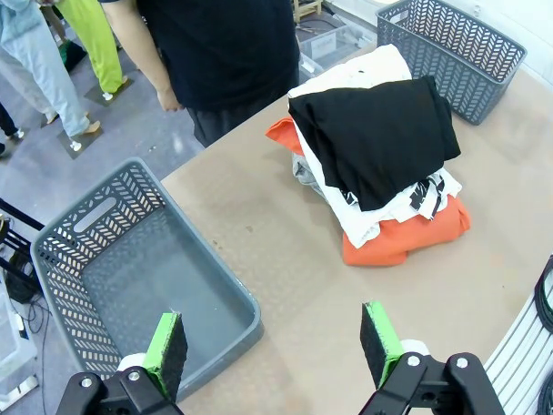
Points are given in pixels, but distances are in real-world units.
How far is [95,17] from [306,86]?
1.931m

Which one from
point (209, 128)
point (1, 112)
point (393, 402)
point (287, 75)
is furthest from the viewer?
point (1, 112)

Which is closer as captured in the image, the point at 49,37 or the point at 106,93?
the point at 49,37

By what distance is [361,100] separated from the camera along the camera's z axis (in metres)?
0.376

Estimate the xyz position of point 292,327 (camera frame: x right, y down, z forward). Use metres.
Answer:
(0.022, 0.165, 0.434)

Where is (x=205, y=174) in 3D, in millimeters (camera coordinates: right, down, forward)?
(-127, -59, 573)

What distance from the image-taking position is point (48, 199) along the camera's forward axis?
172.8 cm

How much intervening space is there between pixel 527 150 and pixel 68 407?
0.764 meters

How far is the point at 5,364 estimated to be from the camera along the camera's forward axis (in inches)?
43.18

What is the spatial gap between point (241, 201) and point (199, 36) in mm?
374

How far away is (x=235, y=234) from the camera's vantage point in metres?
0.510

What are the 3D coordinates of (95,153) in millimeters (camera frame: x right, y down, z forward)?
(-1146, -347, 1854)

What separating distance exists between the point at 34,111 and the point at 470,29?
3.067m

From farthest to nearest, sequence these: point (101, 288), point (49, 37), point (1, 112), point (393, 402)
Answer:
point (1, 112) > point (49, 37) > point (101, 288) > point (393, 402)

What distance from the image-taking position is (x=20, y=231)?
1623mm

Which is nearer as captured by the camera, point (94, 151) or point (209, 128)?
point (209, 128)

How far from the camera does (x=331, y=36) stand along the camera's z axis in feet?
6.520

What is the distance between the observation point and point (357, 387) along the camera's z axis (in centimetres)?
38.4

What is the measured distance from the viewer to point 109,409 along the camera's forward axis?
0.268 feet

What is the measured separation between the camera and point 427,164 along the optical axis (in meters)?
0.402

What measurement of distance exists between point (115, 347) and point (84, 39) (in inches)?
82.05

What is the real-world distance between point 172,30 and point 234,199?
1.304 feet

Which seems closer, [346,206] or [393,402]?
[393,402]
